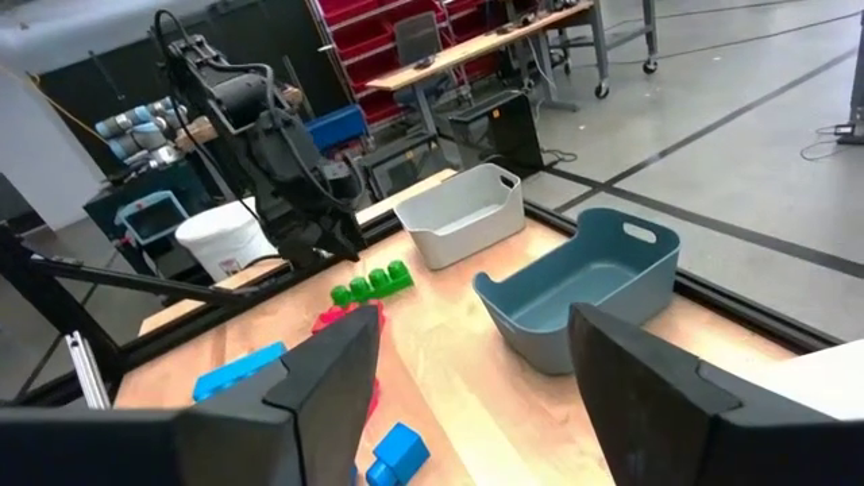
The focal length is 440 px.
To aim the arm at the blue block at pixel (400, 452), jog it four centimetres left and twenty-five centimetres down.
Projected onto the approach axis, the distance from the fingertips to the blue block at pixel (400, 452) comes to twenty centimetres.
